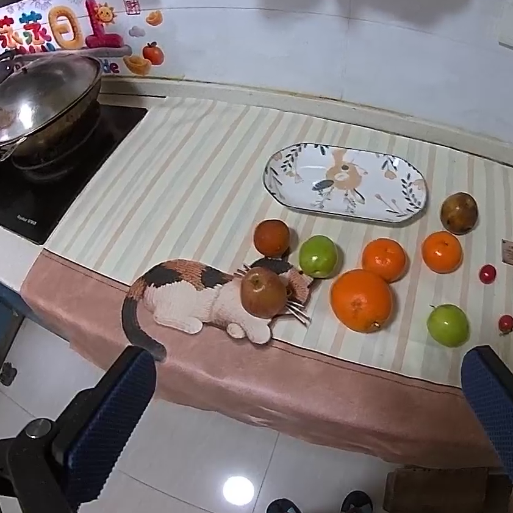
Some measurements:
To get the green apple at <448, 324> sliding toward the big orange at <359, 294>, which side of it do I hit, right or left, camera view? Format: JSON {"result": "right"}
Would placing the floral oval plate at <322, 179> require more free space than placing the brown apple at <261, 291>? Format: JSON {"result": "yes"}
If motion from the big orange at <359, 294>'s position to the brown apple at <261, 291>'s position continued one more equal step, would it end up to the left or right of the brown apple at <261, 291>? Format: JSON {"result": "left"}
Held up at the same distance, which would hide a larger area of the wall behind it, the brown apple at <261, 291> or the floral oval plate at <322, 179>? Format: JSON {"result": "the floral oval plate"}
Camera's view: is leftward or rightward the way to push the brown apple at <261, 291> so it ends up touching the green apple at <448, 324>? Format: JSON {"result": "rightward"}
